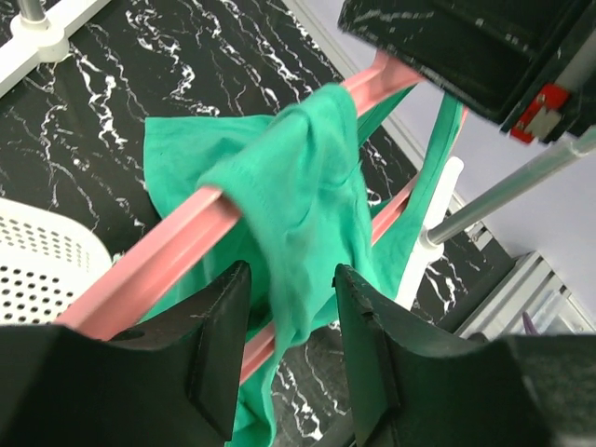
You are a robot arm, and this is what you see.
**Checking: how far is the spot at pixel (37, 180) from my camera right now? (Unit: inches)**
Approximately 16.0 inches.

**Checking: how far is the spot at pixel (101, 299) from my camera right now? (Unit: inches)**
Approximately 3.4 inches.

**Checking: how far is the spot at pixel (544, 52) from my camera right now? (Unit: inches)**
Approximately 4.4 inches.

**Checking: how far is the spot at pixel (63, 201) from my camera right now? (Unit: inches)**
Approximately 15.9 inches.

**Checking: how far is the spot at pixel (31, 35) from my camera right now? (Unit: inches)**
Approximately 17.3 inches.

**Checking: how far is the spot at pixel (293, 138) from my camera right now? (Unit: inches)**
Approximately 4.6 inches.

